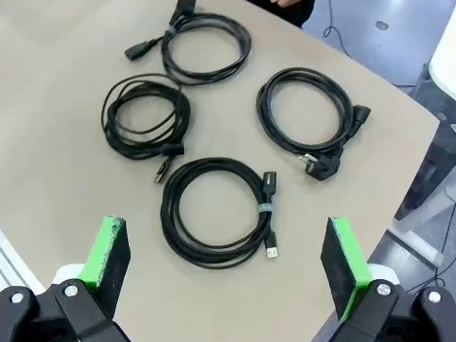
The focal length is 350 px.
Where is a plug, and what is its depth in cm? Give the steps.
Position in the image: (323, 167)
Edge pixels: (319, 155), (319, 180)
Span in the image = 180 - 155 = 25 px
True span ≈ 3.5 cm
Distance from the camera = focal length * true span / span in the image = 350 * 3.5 / 25 = 49.0 cm
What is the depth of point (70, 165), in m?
0.512
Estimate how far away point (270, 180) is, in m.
0.464
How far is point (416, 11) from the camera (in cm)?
184.3
